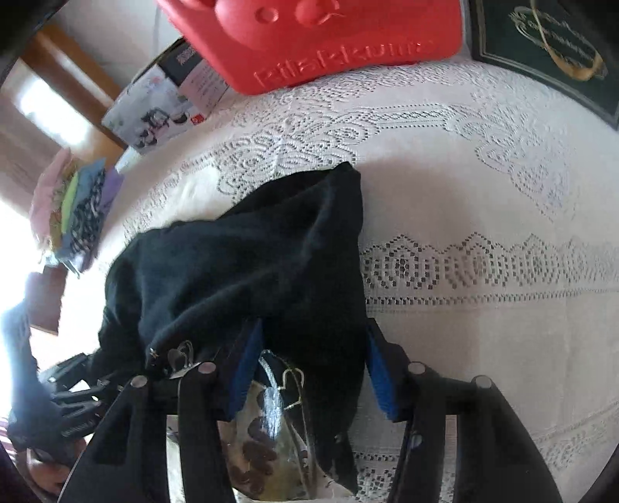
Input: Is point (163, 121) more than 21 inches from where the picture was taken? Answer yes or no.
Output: No
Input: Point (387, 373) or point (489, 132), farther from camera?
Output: Point (489, 132)
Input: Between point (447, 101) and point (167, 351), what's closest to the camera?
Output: Point (167, 351)
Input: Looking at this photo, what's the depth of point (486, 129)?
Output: 5.5 inches
